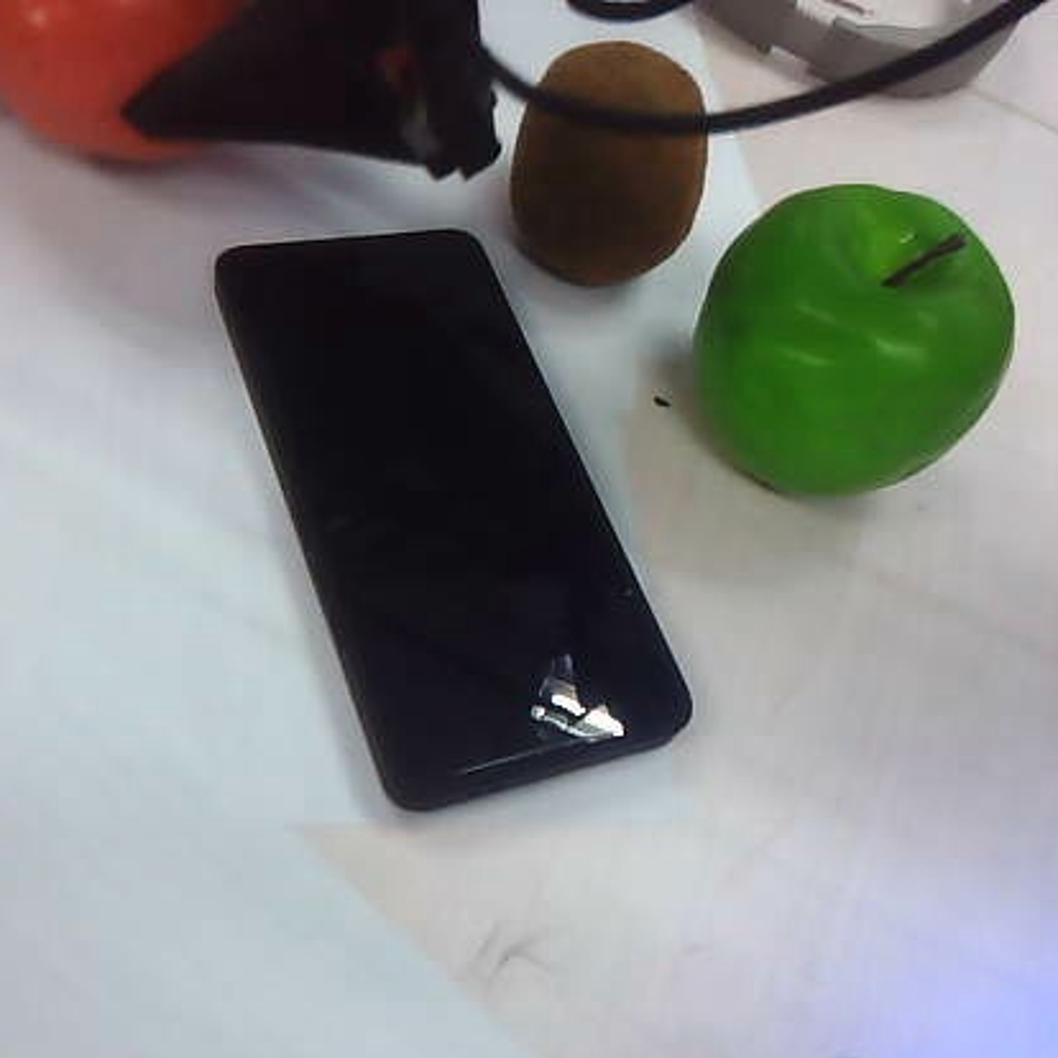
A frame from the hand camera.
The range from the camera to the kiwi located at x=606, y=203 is 33 cm.
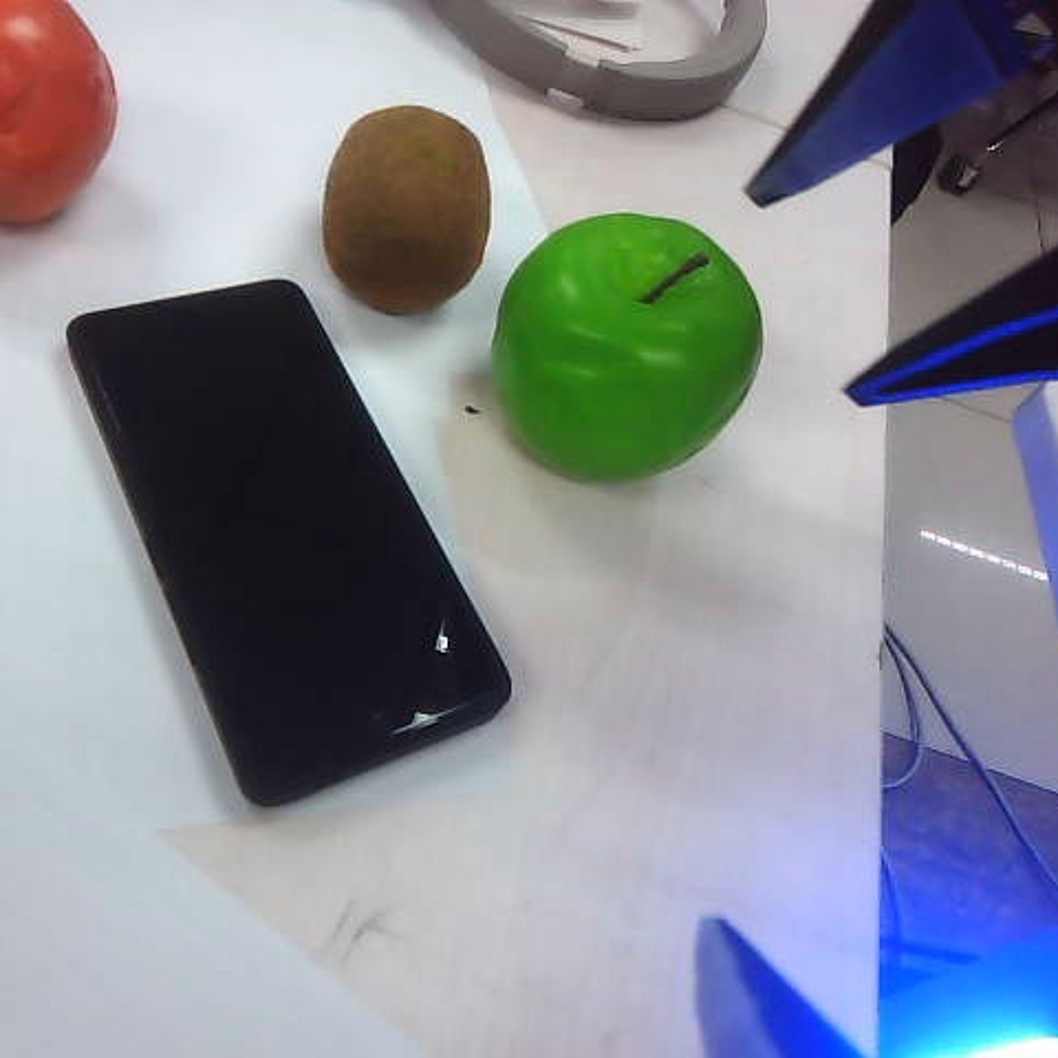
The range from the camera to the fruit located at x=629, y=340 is 28 cm.
